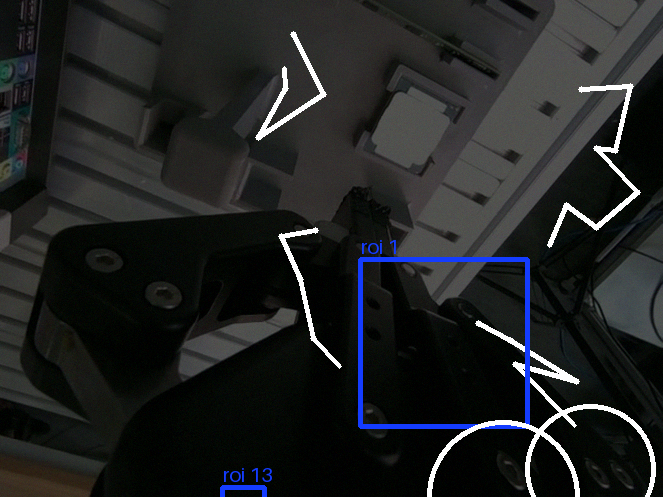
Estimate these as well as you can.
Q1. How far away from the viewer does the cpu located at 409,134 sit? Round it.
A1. 11 in

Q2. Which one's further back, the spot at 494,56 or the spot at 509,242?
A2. The spot at 509,242

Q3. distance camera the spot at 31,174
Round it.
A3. 12 in

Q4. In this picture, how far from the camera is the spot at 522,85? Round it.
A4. 11 in

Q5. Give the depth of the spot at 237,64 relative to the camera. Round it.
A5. 11 in

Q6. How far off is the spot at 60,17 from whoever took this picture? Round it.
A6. 10 in

